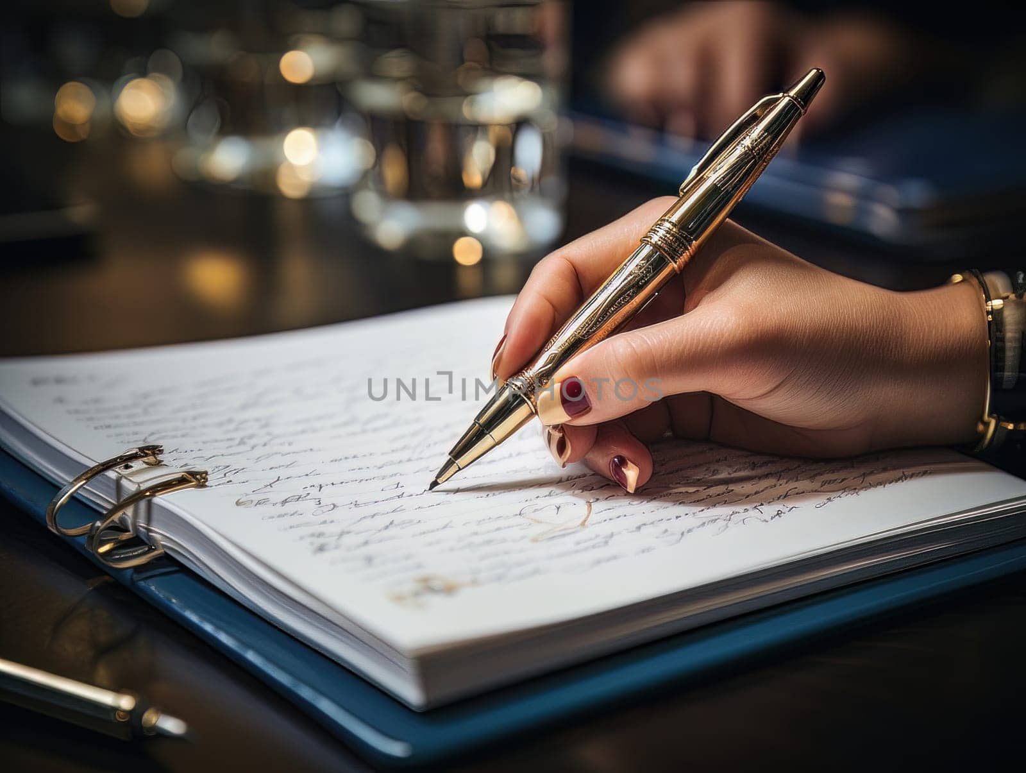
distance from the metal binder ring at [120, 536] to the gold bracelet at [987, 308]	23cm
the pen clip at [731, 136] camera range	39cm
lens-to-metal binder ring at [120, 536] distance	37cm
